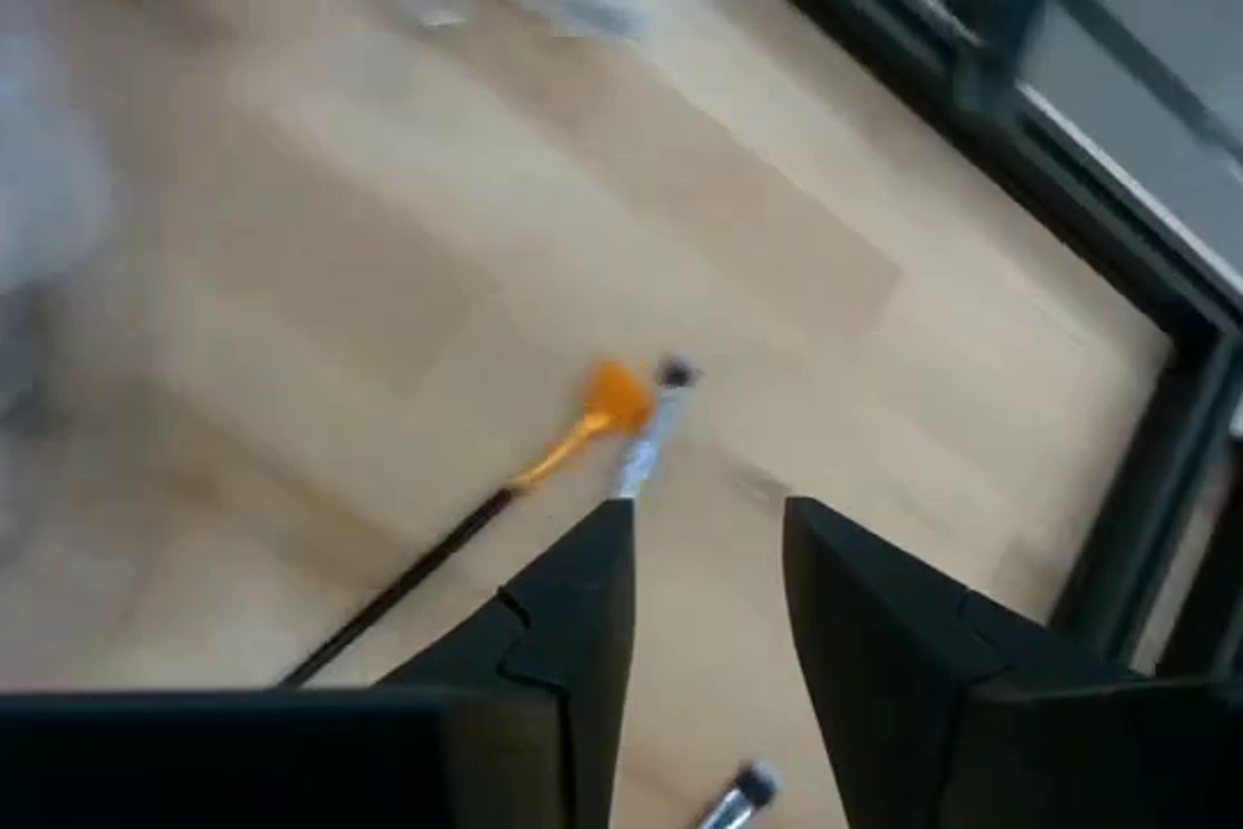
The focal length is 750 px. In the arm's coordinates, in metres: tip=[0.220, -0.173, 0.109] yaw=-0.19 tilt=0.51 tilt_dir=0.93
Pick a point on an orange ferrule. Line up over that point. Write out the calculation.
Orange ferrule: at (572, 440)
Where the gripper would land: (590, 507)
Offset right in the picture ≈ -0.007 m
Offset up in the picture ≈ 0.020 m
Picture right, in the arm's axes = (cos(yaw), sin(yaw)) = (cos(-0.19), sin(-0.19)) = (0.982, -0.189)
Picture up, in the arm's axes = (-sin(yaw), cos(yaw)) = (0.189, 0.982)
Move = offset right × picture right + offset up × picture up = -0.007 × (0.982, -0.189) + 0.020 × (0.189, 0.982) = (-0.003, 0.021) m
New position = tip + move = (0.220, -0.173) + (-0.003, 0.021) = (0.217, -0.152) m
Distance to move = √((-0.003)² + 0.021²) = 0.021 m
Lined up already (within 0.02 m)? 0.021 ≥ 0.02, so no
